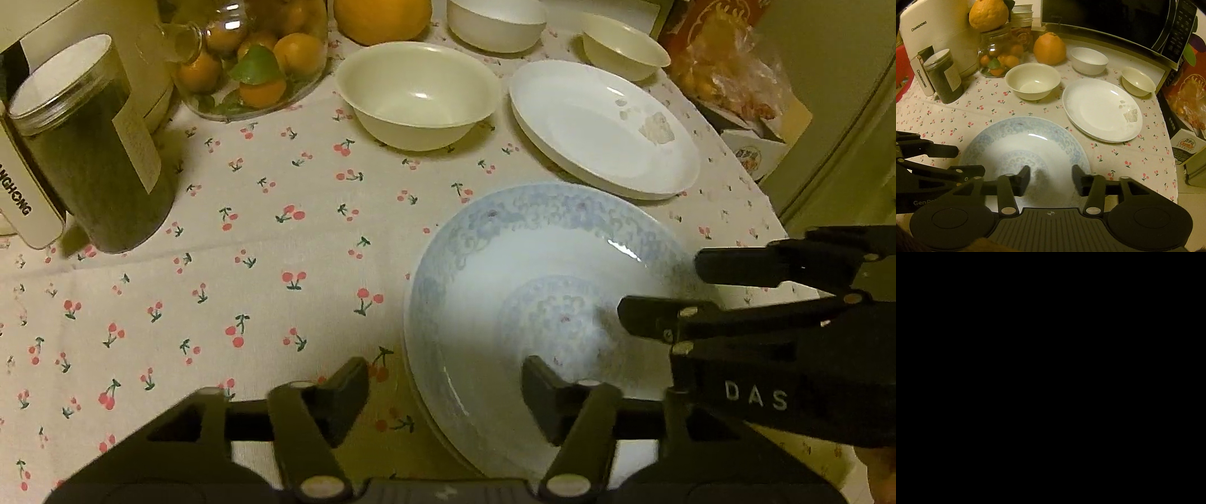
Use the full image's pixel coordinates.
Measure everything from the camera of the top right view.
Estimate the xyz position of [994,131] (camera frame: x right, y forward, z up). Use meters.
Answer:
(-0.089, 0.212, 0.004)

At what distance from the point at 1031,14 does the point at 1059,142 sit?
376mm

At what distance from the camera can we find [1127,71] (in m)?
0.35

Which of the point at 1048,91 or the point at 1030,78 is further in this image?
the point at 1030,78

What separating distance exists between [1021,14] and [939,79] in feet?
0.89

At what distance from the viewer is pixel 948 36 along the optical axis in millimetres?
213

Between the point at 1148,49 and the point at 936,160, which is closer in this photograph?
the point at 936,160

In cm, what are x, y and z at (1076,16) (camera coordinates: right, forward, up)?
(6.4, 28.5, 31.1)

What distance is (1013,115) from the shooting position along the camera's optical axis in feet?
0.88

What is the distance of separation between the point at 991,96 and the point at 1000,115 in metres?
0.06

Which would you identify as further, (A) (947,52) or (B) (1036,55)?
(B) (1036,55)

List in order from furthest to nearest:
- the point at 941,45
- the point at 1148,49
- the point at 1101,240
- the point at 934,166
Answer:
the point at 1148,49 → the point at 941,45 → the point at 934,166 → the point at 1101,240

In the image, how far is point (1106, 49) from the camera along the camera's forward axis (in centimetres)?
37.9

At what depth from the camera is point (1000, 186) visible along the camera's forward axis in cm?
8.0

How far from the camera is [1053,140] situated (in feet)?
0.73

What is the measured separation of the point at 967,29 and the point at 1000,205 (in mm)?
395

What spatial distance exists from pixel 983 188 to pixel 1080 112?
24.0 centimetres

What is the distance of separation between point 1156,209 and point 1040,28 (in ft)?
1.72

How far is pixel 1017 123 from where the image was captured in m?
0.22

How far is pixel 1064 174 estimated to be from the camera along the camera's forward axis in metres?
0.20

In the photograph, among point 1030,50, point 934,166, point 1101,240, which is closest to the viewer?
point 1101,240

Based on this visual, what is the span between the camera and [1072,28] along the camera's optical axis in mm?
382

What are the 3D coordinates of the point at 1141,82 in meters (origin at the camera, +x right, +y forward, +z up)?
(0.264, 0.349, 0.153)
